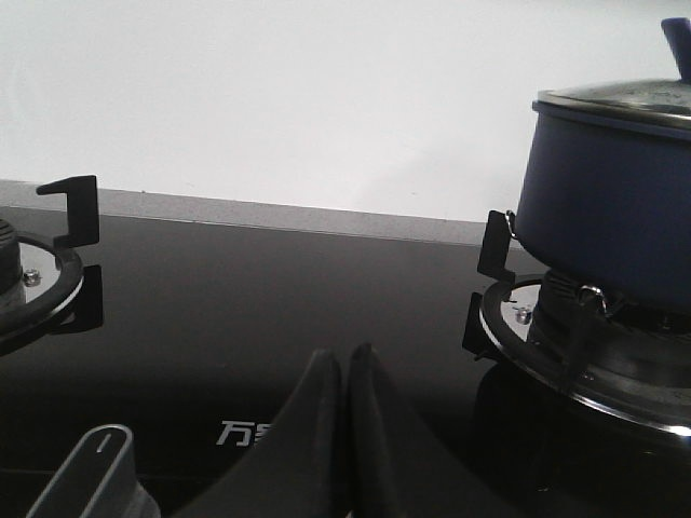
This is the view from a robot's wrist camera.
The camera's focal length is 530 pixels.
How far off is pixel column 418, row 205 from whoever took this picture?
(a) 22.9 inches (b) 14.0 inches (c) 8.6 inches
(a)
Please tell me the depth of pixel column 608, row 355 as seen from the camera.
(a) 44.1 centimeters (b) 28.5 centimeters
(b)
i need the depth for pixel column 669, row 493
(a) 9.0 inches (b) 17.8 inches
(a)
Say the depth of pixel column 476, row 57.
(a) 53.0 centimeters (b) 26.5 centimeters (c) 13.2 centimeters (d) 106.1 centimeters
(a)
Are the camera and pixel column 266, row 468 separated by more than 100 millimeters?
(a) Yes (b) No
(b)
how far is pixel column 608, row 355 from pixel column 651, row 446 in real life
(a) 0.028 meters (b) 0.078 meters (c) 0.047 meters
(c)
